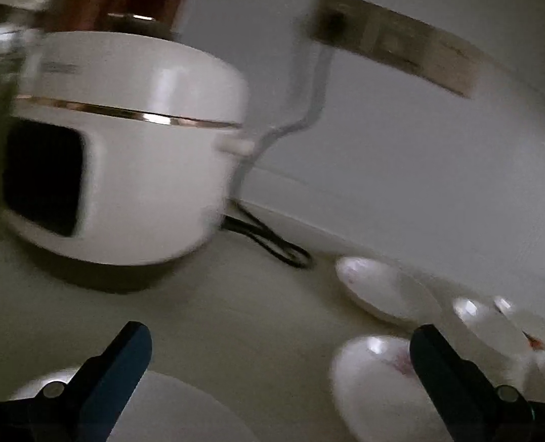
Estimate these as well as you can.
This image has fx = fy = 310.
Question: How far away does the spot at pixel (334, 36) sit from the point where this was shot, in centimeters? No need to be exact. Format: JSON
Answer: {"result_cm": 39}

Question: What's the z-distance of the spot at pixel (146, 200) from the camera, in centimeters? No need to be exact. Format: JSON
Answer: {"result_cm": 23}

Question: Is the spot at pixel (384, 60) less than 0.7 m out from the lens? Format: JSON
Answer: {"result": true}

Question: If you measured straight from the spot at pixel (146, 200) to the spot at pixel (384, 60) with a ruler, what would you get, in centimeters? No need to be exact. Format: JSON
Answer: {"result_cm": 37}

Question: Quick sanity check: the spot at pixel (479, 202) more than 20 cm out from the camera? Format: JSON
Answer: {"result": true}

